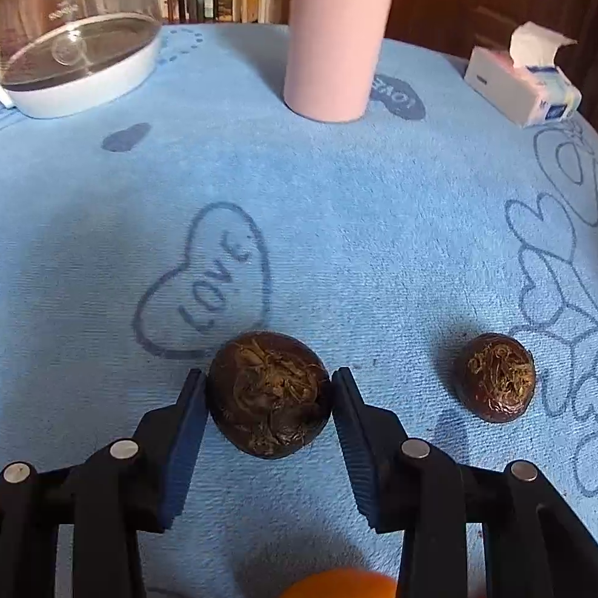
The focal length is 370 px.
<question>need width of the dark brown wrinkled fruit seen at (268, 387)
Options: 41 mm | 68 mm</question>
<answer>41 mm</answer>
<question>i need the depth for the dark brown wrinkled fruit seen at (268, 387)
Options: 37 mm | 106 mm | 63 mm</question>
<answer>106 mm</answer>
